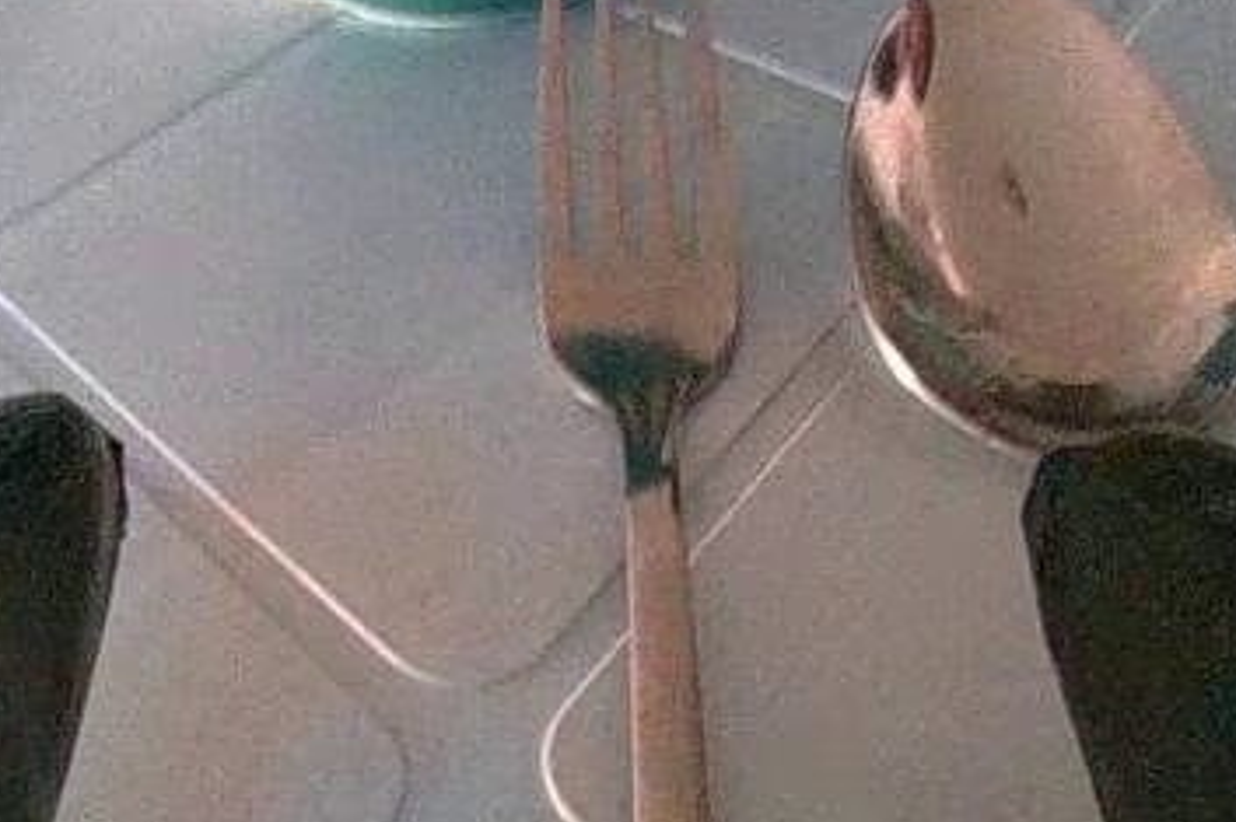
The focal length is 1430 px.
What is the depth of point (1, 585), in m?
0.078
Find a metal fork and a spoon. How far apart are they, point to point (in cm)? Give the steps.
Metal fork: pixel (649, 473), depth ≈ 14.5 cm
Spoon: pixel (1041, 201), depth ≈ 14.7 cm
Gap across the image ≈ 5.0 cm
Depth gap = 14.7 - 14.5 = 0.2 cm
Distance = √(gap across the image² + depth gap²) = √(5.0² + 0.2²) = 5.0 cm
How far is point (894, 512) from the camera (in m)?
0.138
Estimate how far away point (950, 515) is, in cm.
13.7
